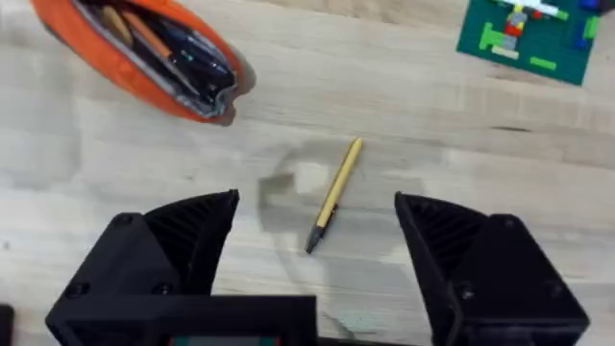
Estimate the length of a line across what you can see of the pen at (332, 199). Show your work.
True size ≈ 14.7 cm
Endpoints: (309, 253), (359, 138)
Size in pixels = sqrt((359 - 309)^2 + (253 - 138)^2) = 125 px
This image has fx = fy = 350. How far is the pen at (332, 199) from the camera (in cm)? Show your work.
Distance from the camera = focal length * true size / size in pixels = 350 * 14.7 / 125 = 41.2 cm
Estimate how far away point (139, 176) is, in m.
0.406
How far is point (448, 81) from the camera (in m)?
0.420
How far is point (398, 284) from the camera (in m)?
0.425
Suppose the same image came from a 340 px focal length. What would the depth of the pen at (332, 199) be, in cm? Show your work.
Distance from the camera = focal length * true size / size in pixels = 340 * 14.7 / 125 = 40.0 cm
